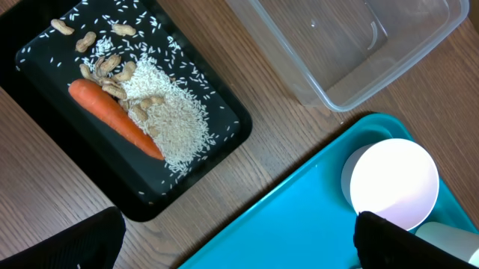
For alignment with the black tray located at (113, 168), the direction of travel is left.
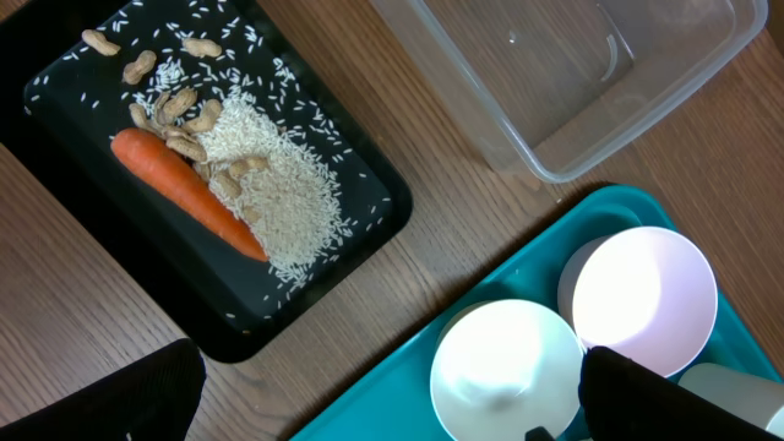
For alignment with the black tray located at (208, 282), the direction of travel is left.
